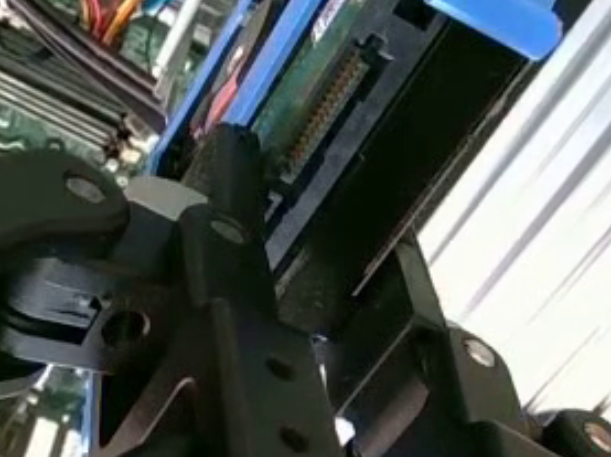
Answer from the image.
Pixel (3, 27) — depth? Give it in millimeters.
Answer:
404mm
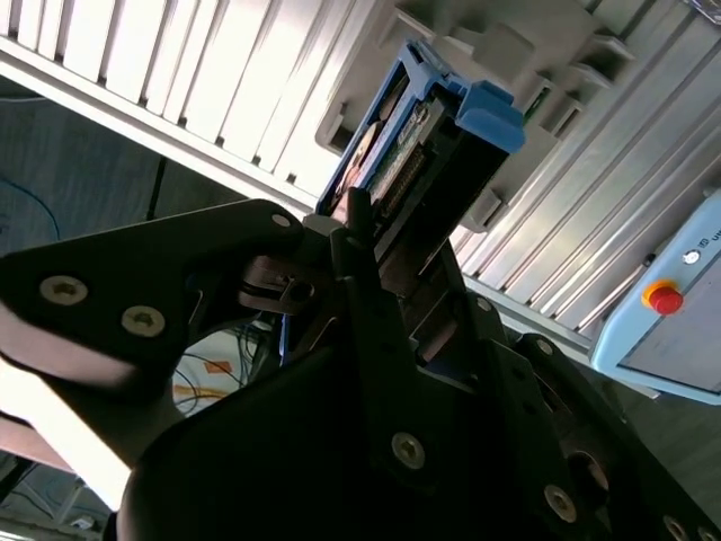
Pixel (632, 42) — depth? Give it in millimeters.
Answer:
390mm
